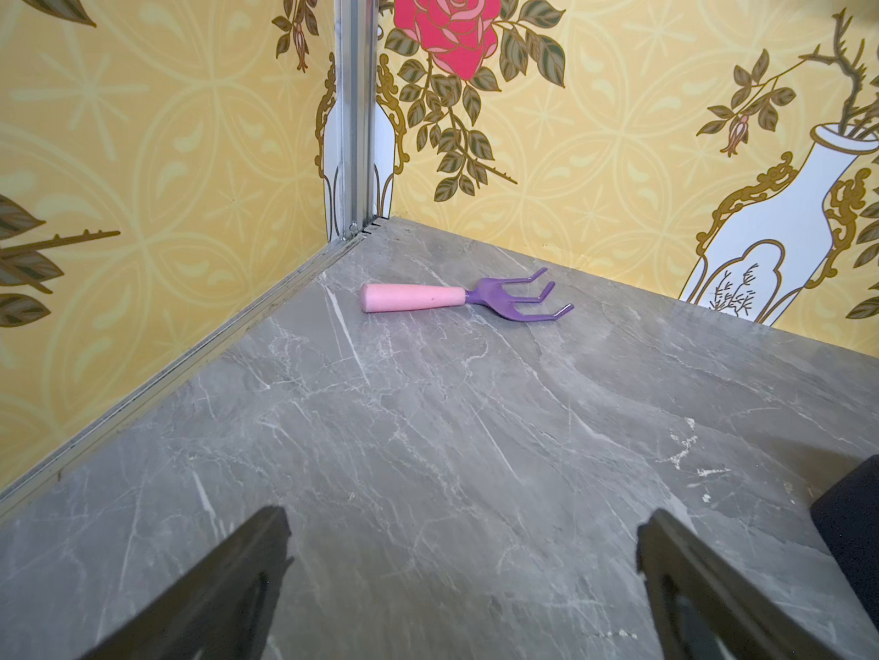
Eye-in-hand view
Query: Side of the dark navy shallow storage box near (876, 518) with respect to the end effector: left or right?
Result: right
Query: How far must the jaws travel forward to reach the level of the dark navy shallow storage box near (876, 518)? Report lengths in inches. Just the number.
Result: 3
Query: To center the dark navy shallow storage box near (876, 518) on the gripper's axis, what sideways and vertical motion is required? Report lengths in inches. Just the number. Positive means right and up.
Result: (10, -4)
